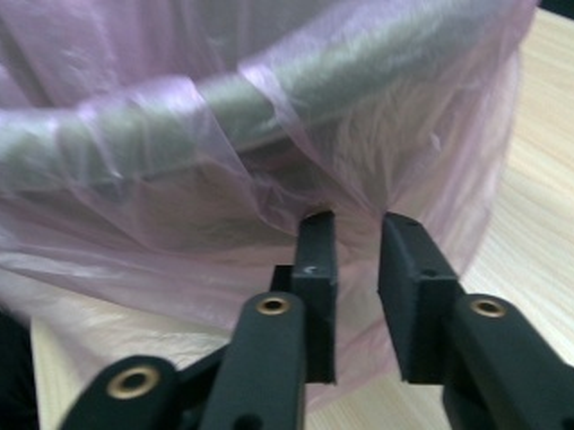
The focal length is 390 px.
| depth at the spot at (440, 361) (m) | 0.077 |
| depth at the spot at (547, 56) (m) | 0.380 |
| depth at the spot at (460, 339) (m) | 0.065 |
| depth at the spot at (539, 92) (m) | 0.346 |
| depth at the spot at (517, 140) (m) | 0.312 |
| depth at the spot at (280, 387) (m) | 0.053 |
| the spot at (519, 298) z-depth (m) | 0.231 |
